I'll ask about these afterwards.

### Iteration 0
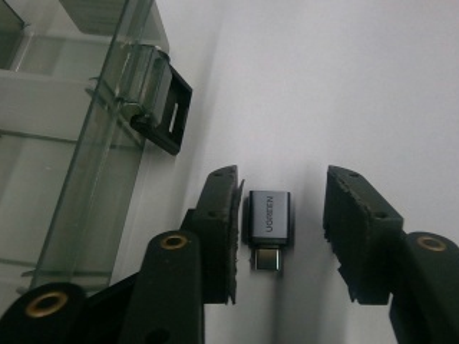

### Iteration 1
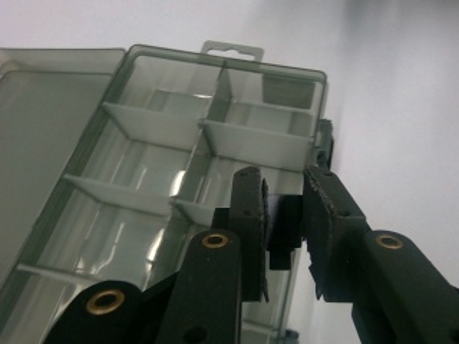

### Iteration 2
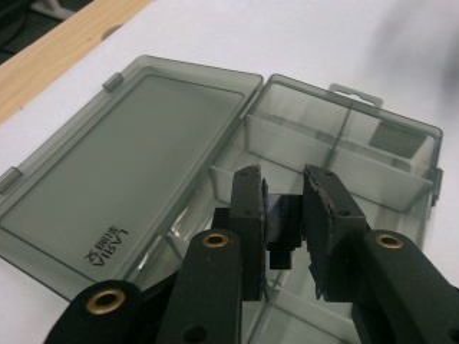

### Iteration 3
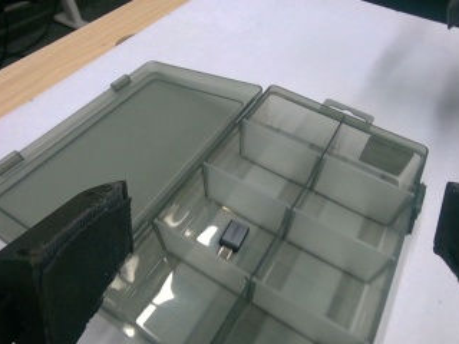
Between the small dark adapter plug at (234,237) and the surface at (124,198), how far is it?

13.1 centimeters

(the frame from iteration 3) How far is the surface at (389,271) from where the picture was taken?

16.2 centimeters

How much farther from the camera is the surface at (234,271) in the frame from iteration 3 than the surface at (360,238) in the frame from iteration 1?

9.6 centimeters

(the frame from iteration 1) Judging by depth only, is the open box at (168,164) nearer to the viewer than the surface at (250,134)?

no

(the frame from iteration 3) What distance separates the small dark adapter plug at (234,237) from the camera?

20.9 centimeters

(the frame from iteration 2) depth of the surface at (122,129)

26.6 centimeters

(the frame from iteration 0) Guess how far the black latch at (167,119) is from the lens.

10.6 centimeters

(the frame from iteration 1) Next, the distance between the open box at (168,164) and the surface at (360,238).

16.5 centimeters

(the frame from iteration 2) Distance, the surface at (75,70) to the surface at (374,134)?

28.3 centimeters

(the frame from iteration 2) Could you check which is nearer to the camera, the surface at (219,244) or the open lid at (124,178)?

the surface at (219,244)

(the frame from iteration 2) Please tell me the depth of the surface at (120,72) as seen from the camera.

29.8 centimeters

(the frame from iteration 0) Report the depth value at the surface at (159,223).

11.5 centimeters

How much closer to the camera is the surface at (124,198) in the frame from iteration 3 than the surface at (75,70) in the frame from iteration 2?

22.8 centimeters

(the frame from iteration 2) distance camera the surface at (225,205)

22.3 centimeters

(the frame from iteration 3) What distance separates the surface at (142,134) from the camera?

27.3 centimeters

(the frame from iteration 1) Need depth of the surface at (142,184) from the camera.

21.4 centimeters

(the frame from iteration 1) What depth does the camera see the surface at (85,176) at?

19.1 centimeters

